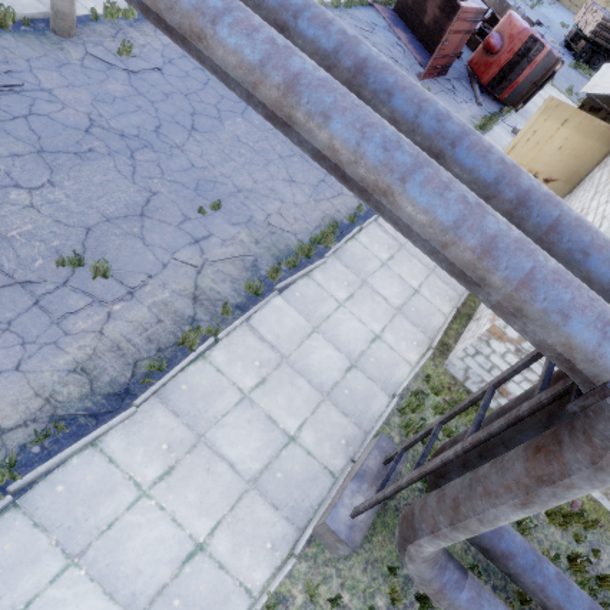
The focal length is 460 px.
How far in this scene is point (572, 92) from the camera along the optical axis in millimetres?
27125

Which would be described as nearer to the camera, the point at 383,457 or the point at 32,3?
the point at 383,457

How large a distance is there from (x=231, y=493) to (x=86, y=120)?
8121mm

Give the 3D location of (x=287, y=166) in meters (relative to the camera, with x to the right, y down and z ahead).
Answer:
(-0.41, -3.54, 11.75)

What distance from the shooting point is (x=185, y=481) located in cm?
665

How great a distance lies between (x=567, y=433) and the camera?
11.9ft

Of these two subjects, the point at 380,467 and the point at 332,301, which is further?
the point at 332,301

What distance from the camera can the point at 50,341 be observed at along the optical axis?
23.5ft

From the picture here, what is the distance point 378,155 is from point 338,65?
1.41 meters

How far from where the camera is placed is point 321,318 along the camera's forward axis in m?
9.22

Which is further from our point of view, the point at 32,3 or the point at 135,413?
the point at 32,3

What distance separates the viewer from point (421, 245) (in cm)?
335

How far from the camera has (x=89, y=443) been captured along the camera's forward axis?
649 centimetres

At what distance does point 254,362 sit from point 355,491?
274 centimetres

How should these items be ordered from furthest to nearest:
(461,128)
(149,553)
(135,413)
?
(135,413), (149,553), (461,128)

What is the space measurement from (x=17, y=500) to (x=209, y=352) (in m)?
3.09

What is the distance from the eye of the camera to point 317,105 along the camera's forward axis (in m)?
3.33

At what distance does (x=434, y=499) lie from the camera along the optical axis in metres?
5.15

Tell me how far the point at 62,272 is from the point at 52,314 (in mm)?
826

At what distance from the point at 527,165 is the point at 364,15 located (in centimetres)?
1393

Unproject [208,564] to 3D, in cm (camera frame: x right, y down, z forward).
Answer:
(-120, 333, 616)

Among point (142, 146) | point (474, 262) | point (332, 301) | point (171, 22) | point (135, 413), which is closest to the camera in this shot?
point (474, 262)

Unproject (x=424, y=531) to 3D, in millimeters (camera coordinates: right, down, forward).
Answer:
(1399, 2615, 5232)
